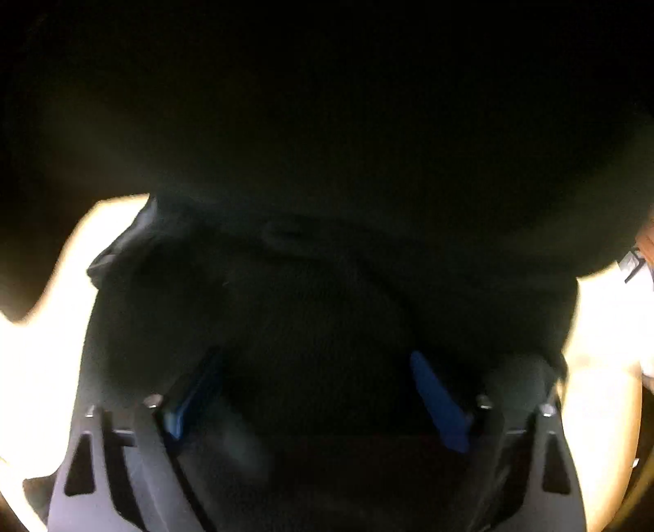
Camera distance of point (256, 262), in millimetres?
178 millimetres

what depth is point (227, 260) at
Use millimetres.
180 millimetres

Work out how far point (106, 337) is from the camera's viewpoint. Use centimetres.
13.9 centimetres

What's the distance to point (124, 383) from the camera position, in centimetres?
12.4 centimetres

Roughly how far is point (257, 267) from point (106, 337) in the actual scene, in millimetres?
138 millimetres

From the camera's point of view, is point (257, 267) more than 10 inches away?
no

